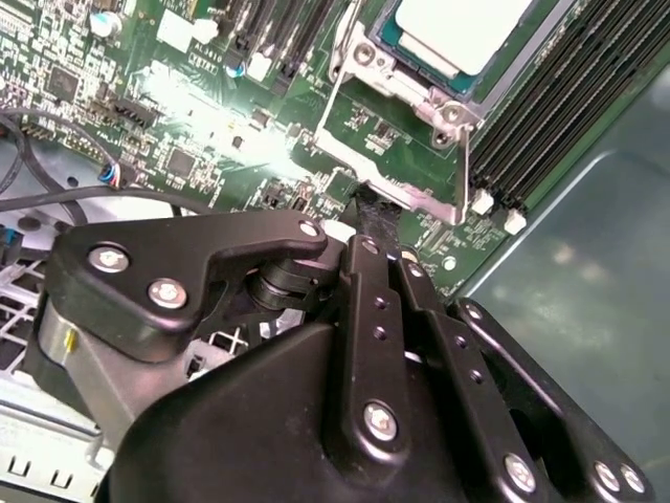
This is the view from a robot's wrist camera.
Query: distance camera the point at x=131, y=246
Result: Approx. 76 millimetres.
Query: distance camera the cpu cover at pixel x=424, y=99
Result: Approx. 179 millimetres.
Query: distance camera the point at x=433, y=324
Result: Approx. 98 millimetres.
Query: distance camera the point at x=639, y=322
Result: Approx. 191 millimetres.
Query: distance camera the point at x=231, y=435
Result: Approx. 57 millimetres.
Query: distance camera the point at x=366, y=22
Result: Approx. 167 millimetres.
